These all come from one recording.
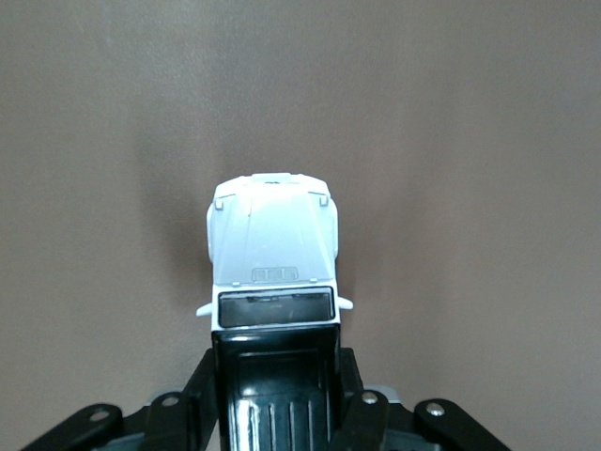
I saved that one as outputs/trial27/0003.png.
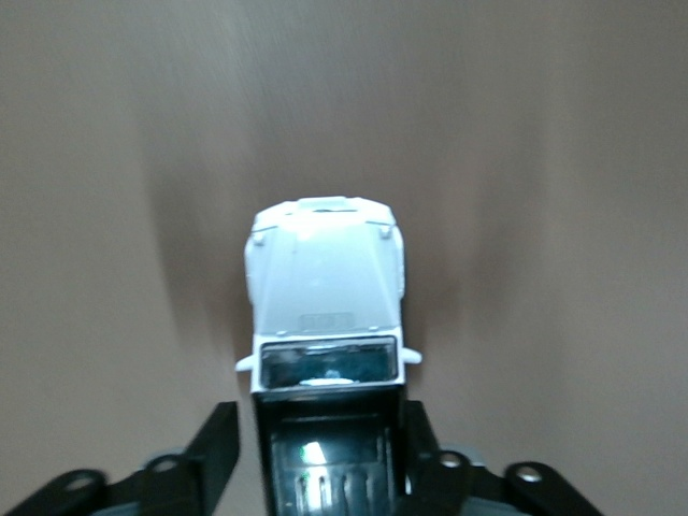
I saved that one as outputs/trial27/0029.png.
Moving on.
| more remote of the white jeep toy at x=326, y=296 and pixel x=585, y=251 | Pixel x=585, y=251 |
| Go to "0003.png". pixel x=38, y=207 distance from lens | 16 cm |
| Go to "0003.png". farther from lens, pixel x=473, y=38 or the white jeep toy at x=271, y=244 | Pixel x=473, y=38 |
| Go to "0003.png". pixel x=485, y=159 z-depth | 18 cm |
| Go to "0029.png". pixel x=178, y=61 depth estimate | 14 cm |
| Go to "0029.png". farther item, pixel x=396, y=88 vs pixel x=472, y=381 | Pixel x=472, y=381 |
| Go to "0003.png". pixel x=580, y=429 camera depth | 20 cm |
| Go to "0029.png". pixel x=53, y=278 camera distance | 16 cm |
